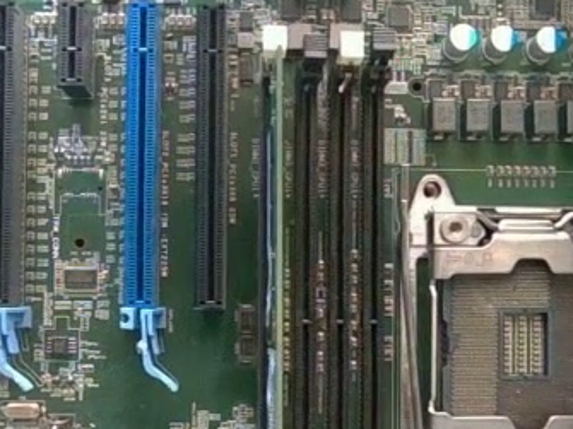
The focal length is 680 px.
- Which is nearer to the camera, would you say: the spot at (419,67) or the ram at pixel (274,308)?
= ram at pixel (274,308)
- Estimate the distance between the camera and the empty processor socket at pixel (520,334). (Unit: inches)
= 8.2
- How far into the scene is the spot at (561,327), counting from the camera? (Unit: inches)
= 8.2
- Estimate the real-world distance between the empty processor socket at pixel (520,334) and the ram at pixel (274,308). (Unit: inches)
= 3.1
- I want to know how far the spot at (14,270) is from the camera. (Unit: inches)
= 7.7
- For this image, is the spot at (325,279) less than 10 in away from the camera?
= yep
